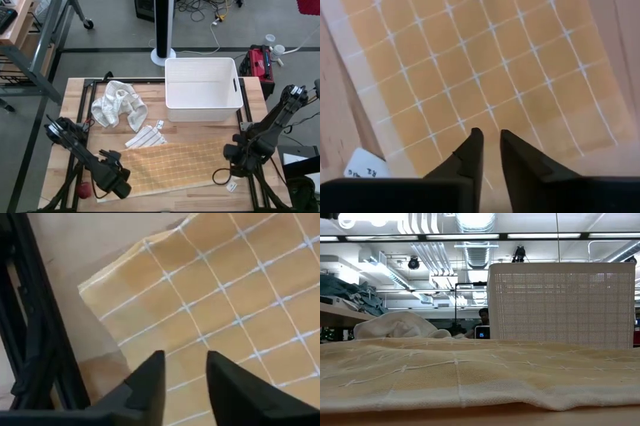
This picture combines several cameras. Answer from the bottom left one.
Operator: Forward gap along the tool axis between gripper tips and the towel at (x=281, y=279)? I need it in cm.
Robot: 8.8 cm.
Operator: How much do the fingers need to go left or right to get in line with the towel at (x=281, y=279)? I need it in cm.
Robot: 8.0 cm right.
